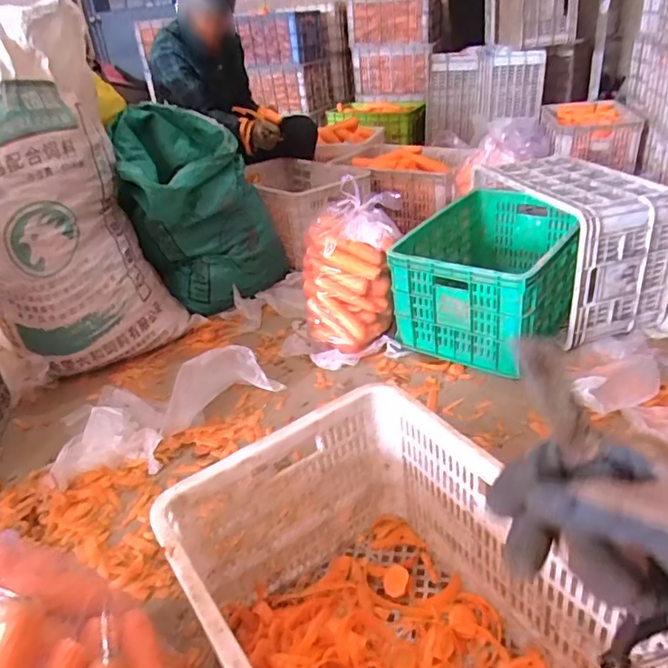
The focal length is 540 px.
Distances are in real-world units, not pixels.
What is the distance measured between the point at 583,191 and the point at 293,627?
108.8cm

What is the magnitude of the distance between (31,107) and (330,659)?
3.933 feet

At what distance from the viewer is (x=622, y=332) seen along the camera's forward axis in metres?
1.272

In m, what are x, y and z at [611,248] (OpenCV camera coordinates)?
(0.604, -0.186, 1.150)

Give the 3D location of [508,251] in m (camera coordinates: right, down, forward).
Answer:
(0.514, -0.243, 1.569)

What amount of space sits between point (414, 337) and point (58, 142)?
2.948 feet

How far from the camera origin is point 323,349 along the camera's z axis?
4.379 feet

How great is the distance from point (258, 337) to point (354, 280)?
13.06 inches

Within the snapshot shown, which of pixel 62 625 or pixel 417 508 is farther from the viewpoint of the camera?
pixel 417 508

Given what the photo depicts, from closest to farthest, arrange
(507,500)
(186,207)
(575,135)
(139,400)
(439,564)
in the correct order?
(507,500) < (439,564) < (139,400) < (186,207) < (575,135)

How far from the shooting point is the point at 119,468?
1.061 meters

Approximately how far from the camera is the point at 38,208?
3.949 ft

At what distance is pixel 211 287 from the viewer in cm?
151.5

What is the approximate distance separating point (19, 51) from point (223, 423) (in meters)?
0.881

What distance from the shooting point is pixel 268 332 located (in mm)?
1466

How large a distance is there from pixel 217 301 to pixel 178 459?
1.878 ft

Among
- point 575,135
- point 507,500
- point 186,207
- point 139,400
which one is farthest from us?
point 575,135

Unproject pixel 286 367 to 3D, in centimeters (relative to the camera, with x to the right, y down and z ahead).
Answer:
(-11.3, 8.1, 132.4)

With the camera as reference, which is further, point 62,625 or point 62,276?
point 62,276

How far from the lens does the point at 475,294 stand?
44.89 inches

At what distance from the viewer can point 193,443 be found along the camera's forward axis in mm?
1115

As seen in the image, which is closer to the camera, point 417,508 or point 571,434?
point 571,434

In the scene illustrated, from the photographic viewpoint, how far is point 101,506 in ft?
3.299
